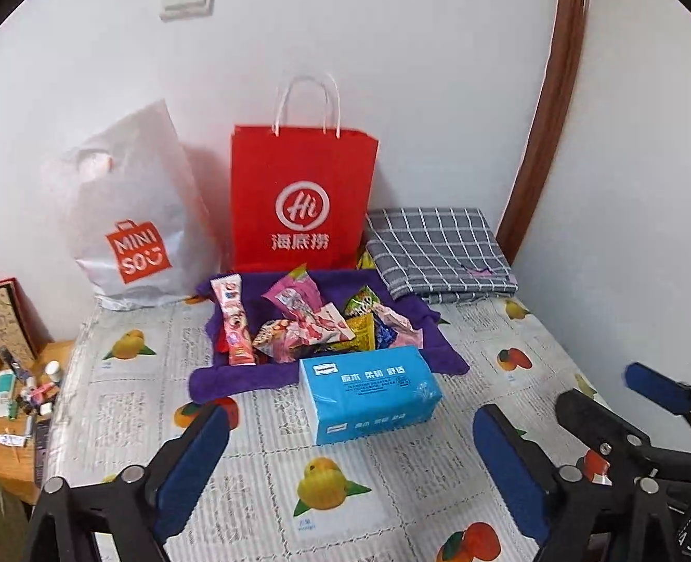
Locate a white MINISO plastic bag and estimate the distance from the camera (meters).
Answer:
(136, 222), 0.383 meters

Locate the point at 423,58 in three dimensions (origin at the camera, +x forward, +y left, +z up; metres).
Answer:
(0.498, -0.146, 0.439)

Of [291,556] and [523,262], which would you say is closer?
[291,556]

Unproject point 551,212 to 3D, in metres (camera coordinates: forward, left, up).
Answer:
(0.683, -0.521, 0.192)

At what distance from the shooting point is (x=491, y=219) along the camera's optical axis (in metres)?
0.795

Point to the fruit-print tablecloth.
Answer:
(326, 503)

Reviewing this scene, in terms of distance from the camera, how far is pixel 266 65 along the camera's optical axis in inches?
17.31

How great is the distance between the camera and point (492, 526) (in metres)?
0.253

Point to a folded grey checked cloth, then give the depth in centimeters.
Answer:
(437, 253), 64.8 centimeters

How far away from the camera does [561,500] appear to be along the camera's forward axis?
0.053 metres

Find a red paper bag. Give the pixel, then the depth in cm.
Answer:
(302, 201), 49.3 cm

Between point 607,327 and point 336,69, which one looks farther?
point 607,327

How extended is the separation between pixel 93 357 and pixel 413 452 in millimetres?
473

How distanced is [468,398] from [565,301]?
464mm

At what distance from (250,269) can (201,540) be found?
0.427 metres

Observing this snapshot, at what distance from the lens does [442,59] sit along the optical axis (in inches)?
19.97

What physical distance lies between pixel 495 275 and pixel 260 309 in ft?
1.617

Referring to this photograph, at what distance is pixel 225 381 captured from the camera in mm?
358

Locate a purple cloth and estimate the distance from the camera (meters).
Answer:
(231, 381), 0.362 meters

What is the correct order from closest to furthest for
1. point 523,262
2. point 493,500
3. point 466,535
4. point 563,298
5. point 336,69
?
1. point 466,535
2. point 493,500
3. point 336,69
4. point 563,298
5. point 523,262

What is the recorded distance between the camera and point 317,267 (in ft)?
1.894

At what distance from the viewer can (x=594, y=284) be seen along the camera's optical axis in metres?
0.578

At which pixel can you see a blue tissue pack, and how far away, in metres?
[369, 391], 0.335 metres
